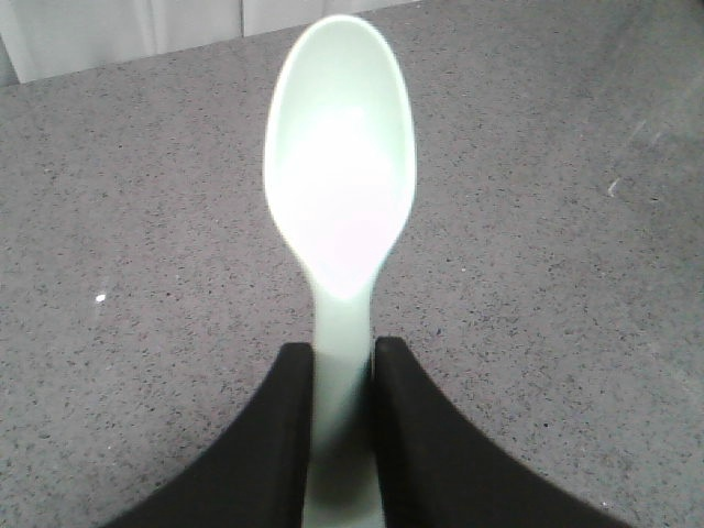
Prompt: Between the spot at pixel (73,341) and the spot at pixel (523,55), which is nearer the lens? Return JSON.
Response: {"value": "spot at pixel (73,341)"}

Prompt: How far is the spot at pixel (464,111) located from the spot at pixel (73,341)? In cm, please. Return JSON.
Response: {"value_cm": 42.6}

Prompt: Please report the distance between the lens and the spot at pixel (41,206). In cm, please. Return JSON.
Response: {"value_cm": 44.9}

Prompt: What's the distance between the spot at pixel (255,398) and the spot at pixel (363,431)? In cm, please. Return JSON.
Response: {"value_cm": 3.3}

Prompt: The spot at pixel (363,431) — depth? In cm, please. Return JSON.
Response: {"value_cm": 11.4}

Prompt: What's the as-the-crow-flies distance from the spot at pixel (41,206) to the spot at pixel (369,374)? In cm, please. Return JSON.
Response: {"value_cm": 42.2}

